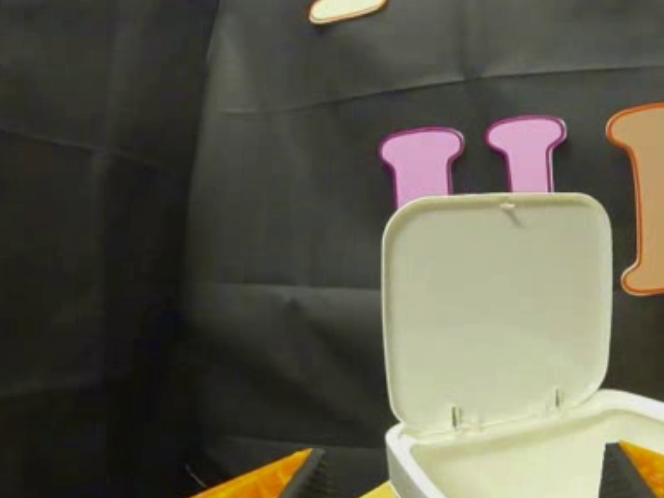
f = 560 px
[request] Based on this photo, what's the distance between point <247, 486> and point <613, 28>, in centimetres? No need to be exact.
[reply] Approximately 80 centimetres
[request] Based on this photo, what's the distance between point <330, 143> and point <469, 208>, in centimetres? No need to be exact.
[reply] Approximately 60 centimetres
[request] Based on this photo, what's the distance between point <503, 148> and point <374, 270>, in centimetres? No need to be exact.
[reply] Approximately 31 centimetres
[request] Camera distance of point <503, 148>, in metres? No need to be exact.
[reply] Approximately 0.75 metres
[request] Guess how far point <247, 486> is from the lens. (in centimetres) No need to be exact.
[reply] Approximately 13 centimetres
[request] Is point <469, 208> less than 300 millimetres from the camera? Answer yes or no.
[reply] No
